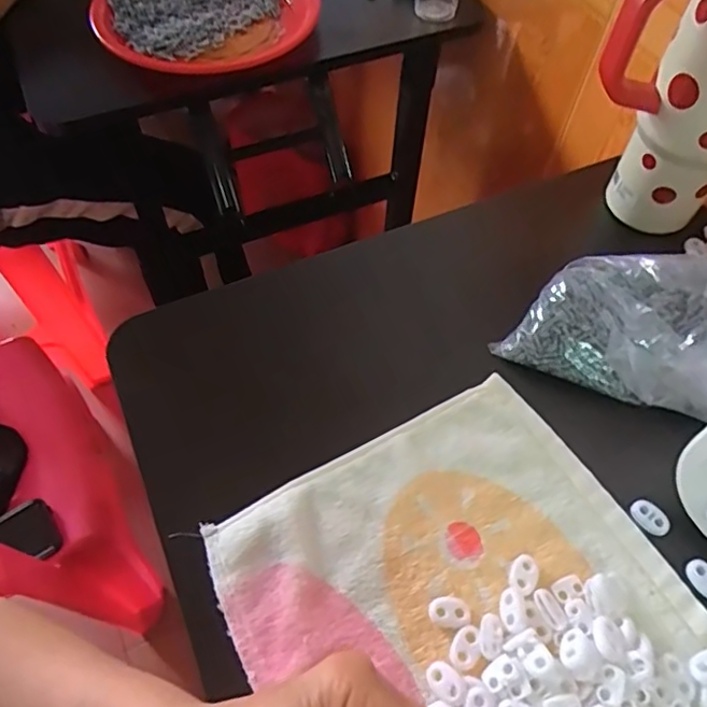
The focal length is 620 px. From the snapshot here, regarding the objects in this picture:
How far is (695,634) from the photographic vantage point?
13.61 inches

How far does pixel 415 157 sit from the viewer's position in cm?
85.8

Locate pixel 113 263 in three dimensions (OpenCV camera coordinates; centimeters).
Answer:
(-56.7, -21.5, 143.6)

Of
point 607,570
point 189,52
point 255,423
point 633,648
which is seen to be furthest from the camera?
point 189,52

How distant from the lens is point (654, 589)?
1.174 ft

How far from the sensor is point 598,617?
336 millimetres

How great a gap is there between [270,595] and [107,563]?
59.8 centimetres

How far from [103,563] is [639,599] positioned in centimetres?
71.2

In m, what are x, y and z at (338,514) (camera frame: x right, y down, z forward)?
(-0.009, 0.096, 0.371)

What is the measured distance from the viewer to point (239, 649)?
33.3 cm

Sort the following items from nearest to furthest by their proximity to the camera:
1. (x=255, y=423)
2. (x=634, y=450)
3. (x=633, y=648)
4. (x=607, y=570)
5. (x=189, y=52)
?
1. (x=633, y=648)
2. (x=607, y=570)
3. (x=634, y=450)
4. (x=255, y=423)
5. (x=189, y=52)

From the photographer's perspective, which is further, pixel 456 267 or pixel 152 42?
pixel 152 42

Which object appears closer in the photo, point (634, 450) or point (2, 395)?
point (634, 450)

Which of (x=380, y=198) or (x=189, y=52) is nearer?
(x=189, y=52)

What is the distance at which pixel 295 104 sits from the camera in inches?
53.24

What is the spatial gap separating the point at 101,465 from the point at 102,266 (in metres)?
0.68

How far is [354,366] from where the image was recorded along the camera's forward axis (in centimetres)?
51.8

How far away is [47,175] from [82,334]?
40.7cm

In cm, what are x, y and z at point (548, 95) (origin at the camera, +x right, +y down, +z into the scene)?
(21.3, -28.3, 67.0)

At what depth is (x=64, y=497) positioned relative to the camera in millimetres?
872

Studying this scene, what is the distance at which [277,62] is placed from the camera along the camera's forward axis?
2.043 ft

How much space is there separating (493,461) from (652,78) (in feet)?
0.98

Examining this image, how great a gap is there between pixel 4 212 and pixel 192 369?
1.728 ft
